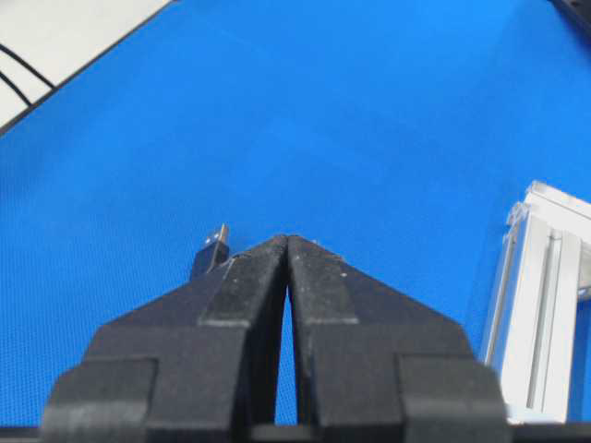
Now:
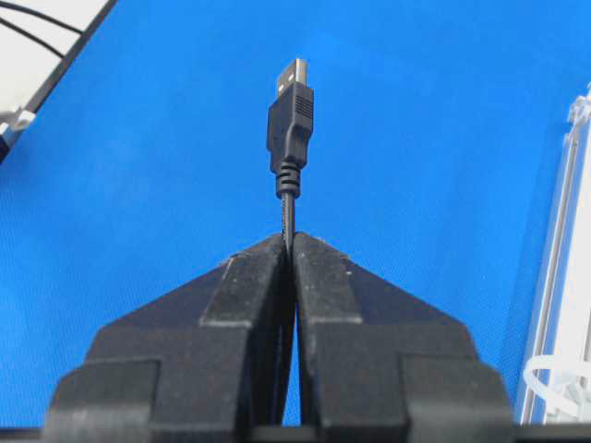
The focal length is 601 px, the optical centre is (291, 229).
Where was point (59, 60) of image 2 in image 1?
[25, 107]
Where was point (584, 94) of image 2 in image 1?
[522, 200]
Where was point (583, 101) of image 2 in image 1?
[520, 205]
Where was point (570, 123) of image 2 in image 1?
[509, 225]
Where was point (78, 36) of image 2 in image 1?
[48, 89]
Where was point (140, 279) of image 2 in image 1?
[70, 307]
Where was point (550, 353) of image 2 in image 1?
hidden
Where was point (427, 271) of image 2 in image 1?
hidden
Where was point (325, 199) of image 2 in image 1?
hidden
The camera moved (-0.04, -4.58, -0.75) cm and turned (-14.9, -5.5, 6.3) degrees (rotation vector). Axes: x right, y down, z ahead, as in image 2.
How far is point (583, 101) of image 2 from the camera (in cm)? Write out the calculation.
Same point in image 1: (520, 205)
Lens distortion: small
Without the rotation = (520, 205) rotated by (14.9, 5.5, -6.3) degrees = (590, 7)
Parallax in y = 7 − 101 = -94 px
Pixels from centre = 7 − 229 = -222 px
Depth = (focal length × move down − pixels from centre × move ahead) / parallax = (601 × (-4.58) − (-222) × (-0.75)) / (-94) = (-2752.58 − 166.5) / (-94) = -2919.08 / (-94) = 31.1 cm
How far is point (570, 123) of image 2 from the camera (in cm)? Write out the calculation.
Same point in image 1: (509, 225)
Lens distortion: small
Without the rotation = (509, 225) rotated by (14.9, 5.5, -6.3) degrees = (577, 31)
Parallax in y = 31 − 123 = -92 px
Pixels from centre = 31 − 229 = -198 px
Depth = (focal length × move down − pixels from centre × move ahead) / parallax = (601 × (-4.58) − (-198) × (-0.75)) / (-92) = (-2752.58 − 148.5) / (-92) = -2901.08 / (-92) = 31.5 cm
